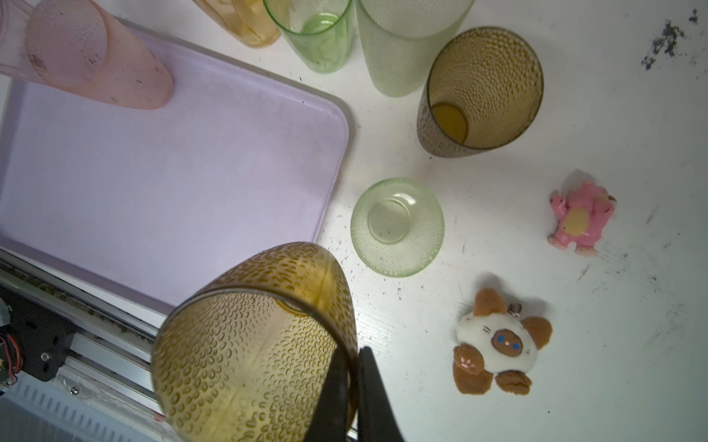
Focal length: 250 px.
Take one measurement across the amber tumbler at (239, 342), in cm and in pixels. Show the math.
Real span: about 6.8 cm
Endpoints: (154, 344), (356, 340)
Span in the image = sqrt((356 - 154)^2 + (344 - 340)^2) = 202 px
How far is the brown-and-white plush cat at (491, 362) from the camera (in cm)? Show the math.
Real span: about 9.1 cm
Endpoints: (479, 394), (511, 312)
Span in the image = sqrt((511 - 479)^2 + (394 - 312)^2) = 88 px
Distance = focal length * real span / span in the image = 250 * 9.1 / 88 = 25.9 cm
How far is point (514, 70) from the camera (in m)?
0.181
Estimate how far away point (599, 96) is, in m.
0.253
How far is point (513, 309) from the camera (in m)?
0.256
